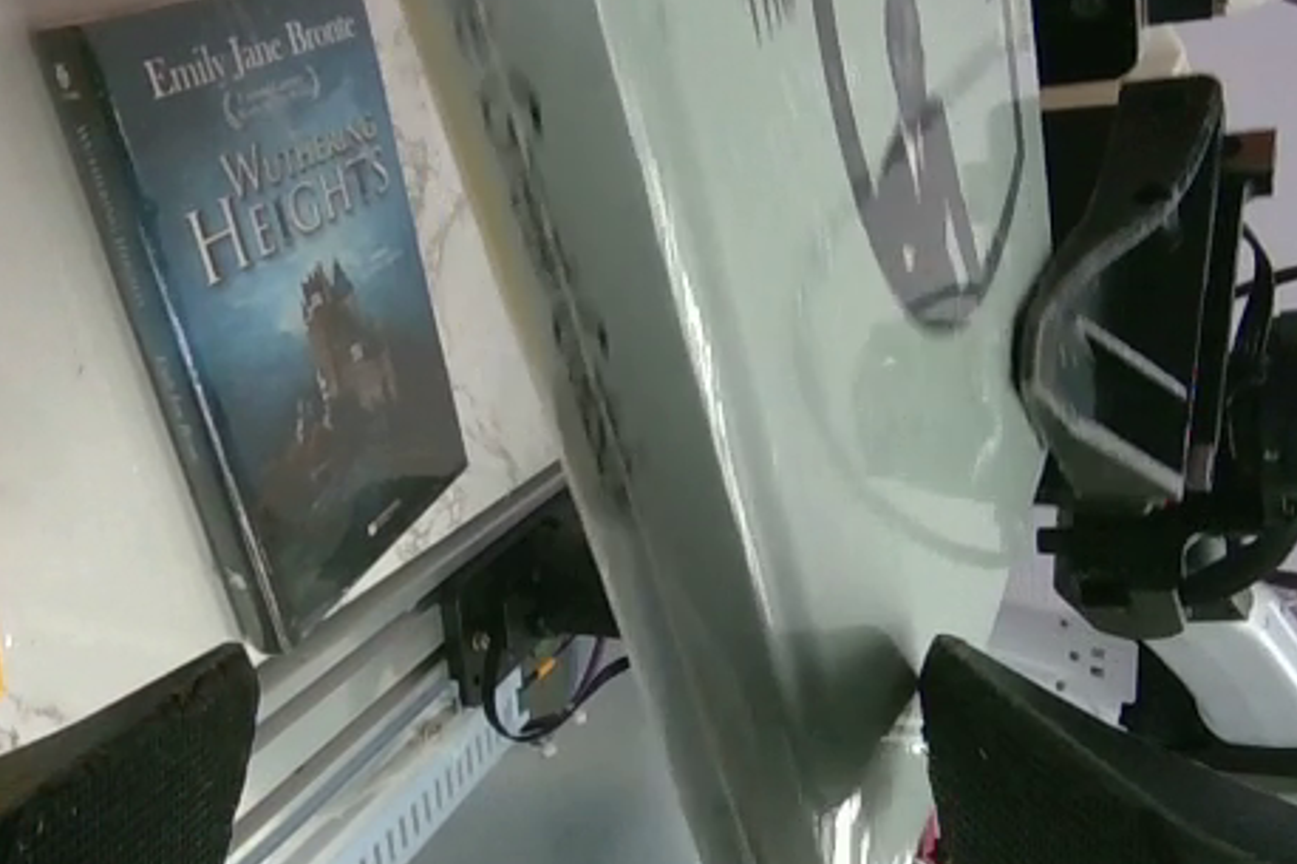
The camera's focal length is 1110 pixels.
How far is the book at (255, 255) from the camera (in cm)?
38.7
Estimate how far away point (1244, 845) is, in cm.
7.5
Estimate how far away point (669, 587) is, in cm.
10.8
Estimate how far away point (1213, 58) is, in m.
0.679
